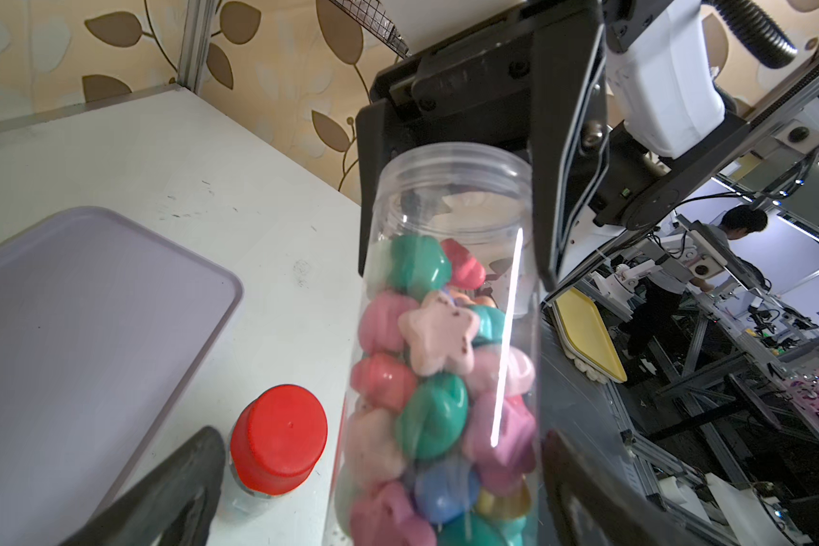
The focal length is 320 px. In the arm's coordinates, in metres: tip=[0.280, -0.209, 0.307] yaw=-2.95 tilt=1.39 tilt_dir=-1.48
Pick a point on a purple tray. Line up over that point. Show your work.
Purple tray: at (52, 324)
Where the gripper would land: (367, 459)
Offset right in the image ≈ -0.217 m
Offset up in the image ≈ 0.166 m
Image right, in the arm's axes = (cos(yaw), sin(yaw)) = (cos(-2.95), sin(-2.95)) = (-0.982, -0.190)
Image up, in the arm's axes = (-sin(yaw), cos(yaw)) = (0.190, -0.982)
Move = offset right * image right + offset up * image up = -0.217 * (-0.982, -0.190) + 0.166 * (0.190, -0.982) = (0.245, -0.122) m
Goal = tip + move = (0.280, -0.209) + (0.245, -0.122) = (0.525, -0.331) m
Length of the move = sqrt(0.245^2 + (-0.122)^2) = 0.274 m
Lined up before the move (within 0.02 m)? 0.274 >= 0.02, so no
